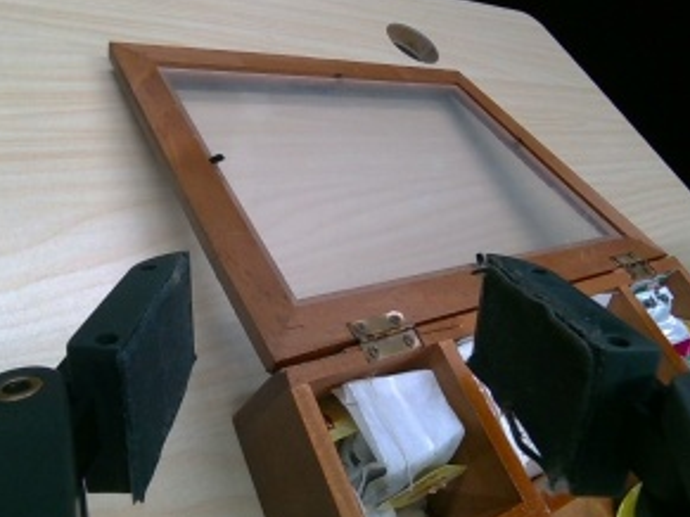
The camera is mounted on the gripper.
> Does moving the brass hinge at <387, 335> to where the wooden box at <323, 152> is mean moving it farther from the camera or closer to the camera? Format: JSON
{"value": "farther"}
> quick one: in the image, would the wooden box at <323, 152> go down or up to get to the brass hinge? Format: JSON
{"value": "down"}
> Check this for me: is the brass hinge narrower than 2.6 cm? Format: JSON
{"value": true}
